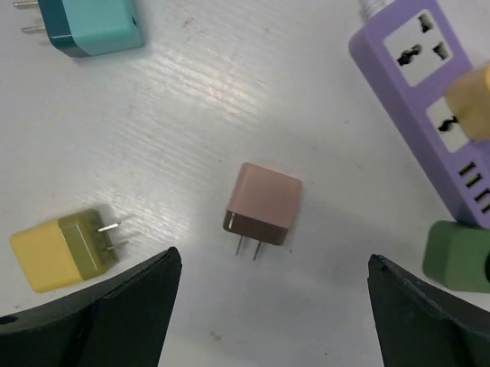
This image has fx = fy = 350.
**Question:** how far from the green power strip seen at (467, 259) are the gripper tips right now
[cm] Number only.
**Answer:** 16.0

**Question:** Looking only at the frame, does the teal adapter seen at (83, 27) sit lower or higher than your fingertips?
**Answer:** higher

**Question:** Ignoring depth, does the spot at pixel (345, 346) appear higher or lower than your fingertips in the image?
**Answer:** lower

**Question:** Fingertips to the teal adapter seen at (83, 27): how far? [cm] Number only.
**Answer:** 16.6

